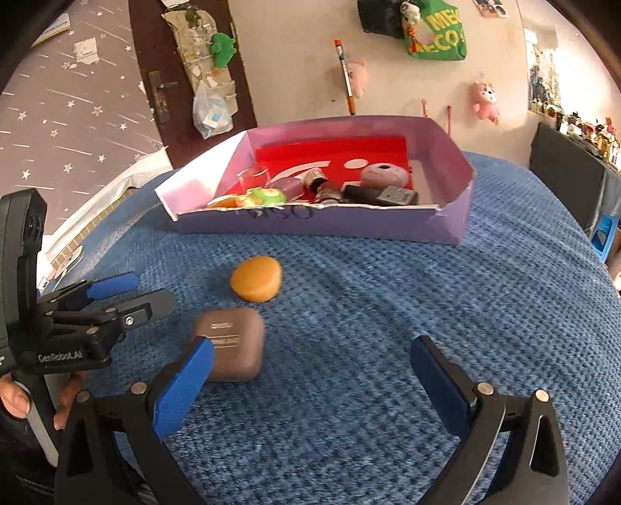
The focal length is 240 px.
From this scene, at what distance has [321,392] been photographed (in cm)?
11.6

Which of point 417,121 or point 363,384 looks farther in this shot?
point 417,121

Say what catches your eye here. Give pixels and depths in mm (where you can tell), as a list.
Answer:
- brown square case [233, 344]: 127 mm
- red floor [333, 153]: 343 mm
- dark door [182, 79]

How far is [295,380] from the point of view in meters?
0.123

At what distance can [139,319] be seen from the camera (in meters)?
0.118

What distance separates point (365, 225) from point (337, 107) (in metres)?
1.345

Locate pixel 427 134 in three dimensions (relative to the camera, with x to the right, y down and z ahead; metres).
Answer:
(0.173, -0.201, 0.281)

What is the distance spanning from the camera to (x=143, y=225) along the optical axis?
1.077 feet

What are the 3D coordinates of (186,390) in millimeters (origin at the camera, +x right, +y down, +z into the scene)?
(-49, 47, 76)

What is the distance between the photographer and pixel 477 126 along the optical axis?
0.922 m

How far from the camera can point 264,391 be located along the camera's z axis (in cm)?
12.1

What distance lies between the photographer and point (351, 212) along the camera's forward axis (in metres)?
0.174

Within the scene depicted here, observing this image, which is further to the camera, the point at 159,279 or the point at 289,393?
the point at 159,279

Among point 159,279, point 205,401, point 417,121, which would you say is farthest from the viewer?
point 417,121

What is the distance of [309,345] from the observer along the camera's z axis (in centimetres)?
13.8

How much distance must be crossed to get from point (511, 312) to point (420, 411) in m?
0.096

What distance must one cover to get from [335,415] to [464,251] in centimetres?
15.8

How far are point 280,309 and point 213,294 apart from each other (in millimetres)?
63
